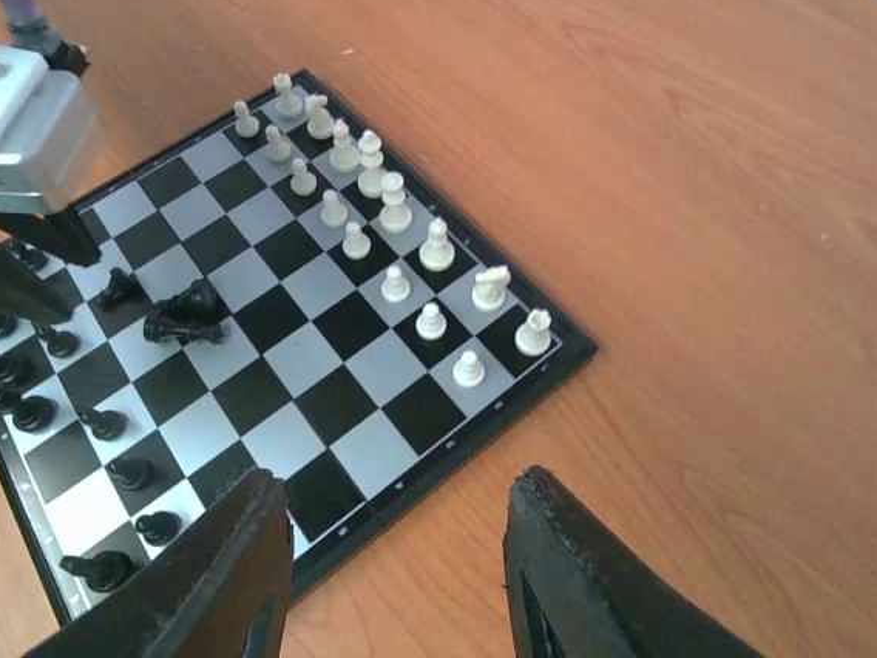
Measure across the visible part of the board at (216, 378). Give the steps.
Physical size ≈ 28.2 cm
Endpoints: (20, 522), (452, 205)
Size in the image = sqrt((452 - 20)^2 + (522 - 205)^2) = 536 px
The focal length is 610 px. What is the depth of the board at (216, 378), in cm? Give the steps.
Distance from the camera = focal length * physical size / size in the image = 610 * 28.2 / 536 = 32.1 cm
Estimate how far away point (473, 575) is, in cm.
28.1
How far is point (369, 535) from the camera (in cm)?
27.9
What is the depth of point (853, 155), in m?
0.38
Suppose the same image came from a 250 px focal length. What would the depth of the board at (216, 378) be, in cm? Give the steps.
Distance from the camera = focal length * physical size / size in the image = 250 * 28.2 / 536 = 13.2 cm
